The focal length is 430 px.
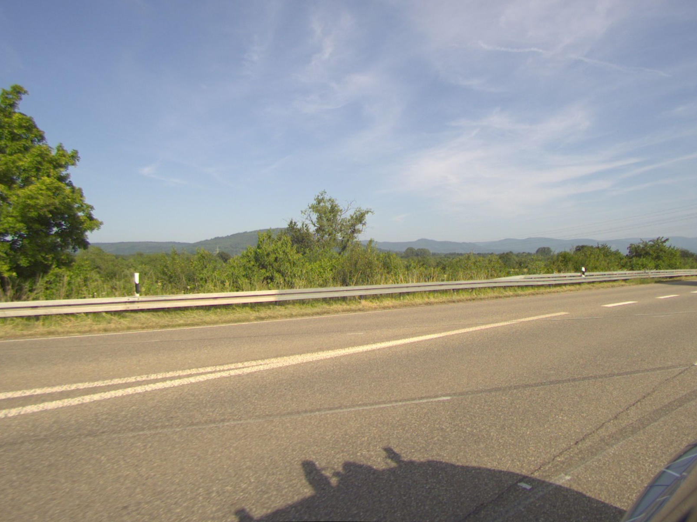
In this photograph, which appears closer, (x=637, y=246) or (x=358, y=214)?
(x=358, y=214)

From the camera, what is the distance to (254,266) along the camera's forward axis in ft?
68.2

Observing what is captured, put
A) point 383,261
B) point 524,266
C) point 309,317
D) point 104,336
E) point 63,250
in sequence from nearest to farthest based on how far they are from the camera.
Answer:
1. point 104,336
2. point 309,317
3. point 63,250
4. point 383,261
5. point 524,266

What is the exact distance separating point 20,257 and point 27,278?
52.5 inches

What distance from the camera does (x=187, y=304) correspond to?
1092 cm

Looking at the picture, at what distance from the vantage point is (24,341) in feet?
26.5

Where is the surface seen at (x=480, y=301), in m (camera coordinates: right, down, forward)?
(4.98, 1.48, 16.61)

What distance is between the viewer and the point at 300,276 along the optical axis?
1915cm

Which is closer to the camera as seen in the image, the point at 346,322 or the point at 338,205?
the point at 346,322

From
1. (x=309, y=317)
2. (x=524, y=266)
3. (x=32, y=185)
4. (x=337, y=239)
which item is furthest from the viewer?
(x=337, y=239)

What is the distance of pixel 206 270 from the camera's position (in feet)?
64.0

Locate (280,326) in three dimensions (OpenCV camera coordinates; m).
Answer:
(-1.56, 1.45, 9.79)

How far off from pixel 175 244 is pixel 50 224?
5396mm

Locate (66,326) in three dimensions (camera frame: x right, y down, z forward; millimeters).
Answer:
(-6296, 1397, 9390)

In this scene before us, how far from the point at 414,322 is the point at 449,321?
808mm

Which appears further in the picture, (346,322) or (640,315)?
(640,315)

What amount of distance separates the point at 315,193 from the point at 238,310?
41558 millimetres

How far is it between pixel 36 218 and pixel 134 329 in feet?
25.8

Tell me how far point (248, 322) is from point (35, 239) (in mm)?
8064

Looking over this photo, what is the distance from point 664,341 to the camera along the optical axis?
8253mm

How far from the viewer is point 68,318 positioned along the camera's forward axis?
967 cm

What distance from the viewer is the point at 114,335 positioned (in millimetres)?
8699

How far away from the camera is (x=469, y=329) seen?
918cm
